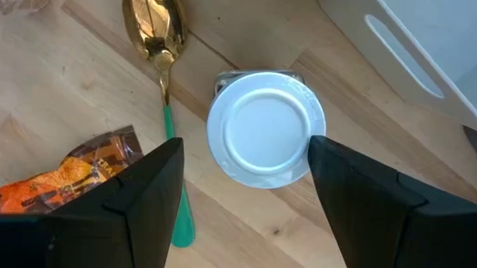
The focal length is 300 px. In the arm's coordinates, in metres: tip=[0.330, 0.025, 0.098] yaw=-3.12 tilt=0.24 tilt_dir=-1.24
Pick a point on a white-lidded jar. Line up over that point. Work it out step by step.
White-lidded jar: pixel (264, 128)
Spot straight below the gripper: (252, 153)
Error right in the image ~ 0.004 m
Error up in the image ~ 0.009 m
Image right, in the arm's axes = (cos(yaw), sin(yaw)) = (cos(-3.12), sin(-3.12)) = (-1.000, -0.022)
Image up, in the arm's axes = (-sin(yaw), cos(yaw)) = (0.022, -1.000)
Move = error right * image right + error up * image up = 0.004 * (-1.000, -0.022) + 0.009 * (0.022, -1.000) = (-0.004, -0.009) m
Goal = tip + move = (0.330, 0.025) + (-0.004, -0.009) = (0.326, 0.016) m
Distance to move = sqrt((-0.004)**2 + (-0.009)**2) = 0.010 m
Already lined up (within 0.02 m)? 0.010 < 0.02, so yes
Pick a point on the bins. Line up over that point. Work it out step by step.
Bins: pixel (444, 24)
Spot straight below the gripper: (252, 153)
Error right in the image ~ 0.134 m
Error up in the image ~ 0.060 m
Image right, in the arm's axes = (cos(yaw), sin(yaw)) = (cos(-3.12), sin(-3.12)) = (-1.000, -0.022)
Image up, in the arm's axes = (-sin(yaw), cos(yaw)) = (0.022, -1.000)
Move = error right * image right + error up * image up = 0.134 * (-1.000, -0.022) + 0.060 * (0.022, -1.000) = (-0.133, -0.063) m
Goal = tip + move = (0.330, 0.025) + (-0.133, -0.063) = (0.197, -0.038) m
Distance to move = sqrt((-0.133)**2 + (-0.063)**2) = 0.147 m
Already lined up (within 0.02 m)? 0.147 >= 0.02, so no
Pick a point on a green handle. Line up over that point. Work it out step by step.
Green handle: pixel (183, 222)
Spot straight below the gripper: (252, 153)
Error right in the image ~ -0.051 m
Error up in the image ~ -0.088 m
Image right, in the arm's axes = (cos(yaw), sin(yaw)) = (cos(-3.12), sin(-3.12)) = (-1.000, -0.022)
Image up, in the arm's axes = (-sin(yaw), cos(yaw)) = (0.022, -1.000)
Move = error right * image right + error up * image up = -0.051 * (-1.000, -0.022) + (-0.088) * (0.022, -1.000) = (0.049, 0.089) m
Goal = tip + move = (0.330, 0.025) + (0.049, 0.089) = (0.379, 0.114) m
Distance to move = sqrt(0.049**2 + 0.089**2) = 0.102 m
Already lined up (within 0.02 m)? 0.102 >= 0.02, so no
